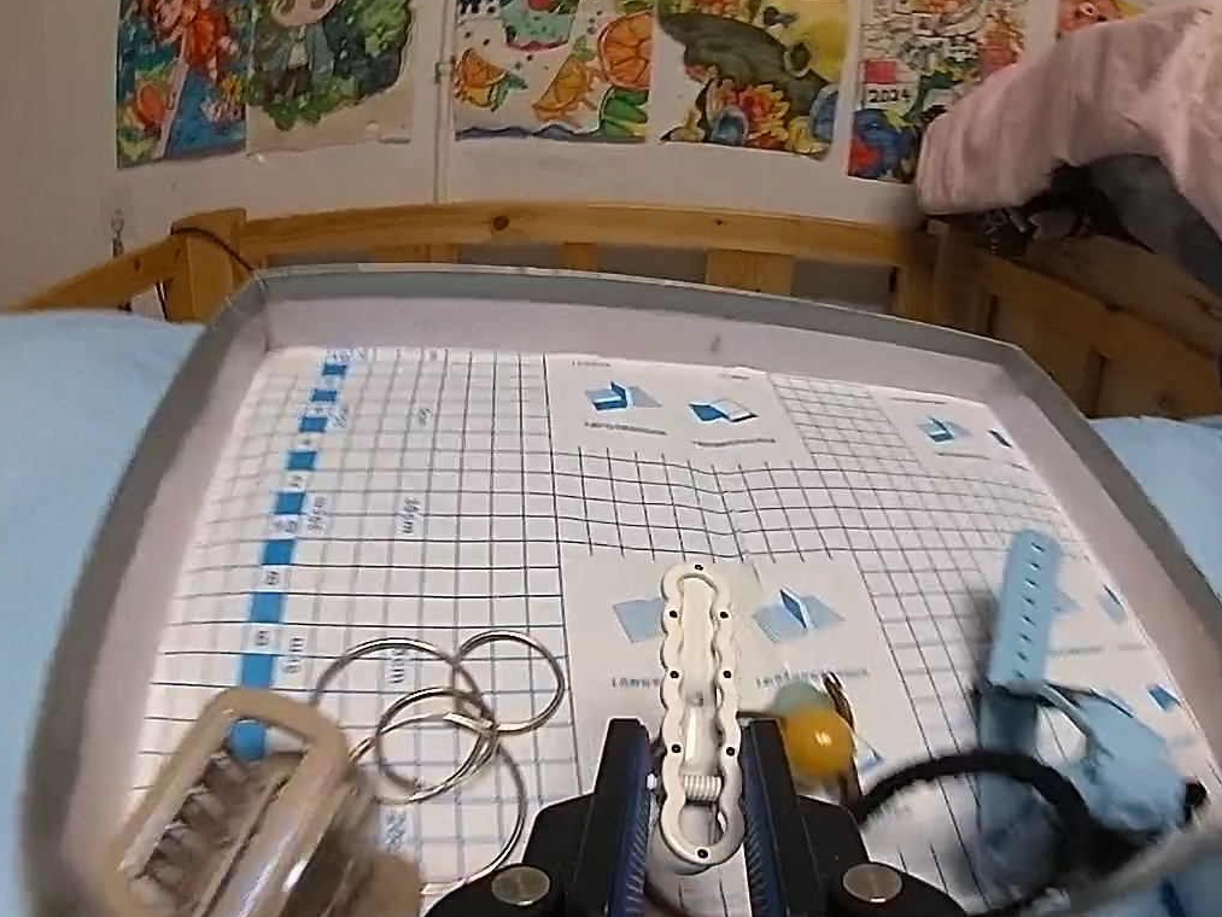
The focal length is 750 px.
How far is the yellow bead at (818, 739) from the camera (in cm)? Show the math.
Real size ≈ 1.8 cm
Edge pixels: (812, 706), (826, 780)
Apparent size = √((826 − 812)² + (780 − 706)²) = 75 px
Depth = focal length × real size ÷ apparent size = 750 × 1.8 ÷ 75 = 18.0 cm
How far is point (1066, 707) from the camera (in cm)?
16.3
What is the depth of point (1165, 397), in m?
0.59
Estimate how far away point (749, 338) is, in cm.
30.6
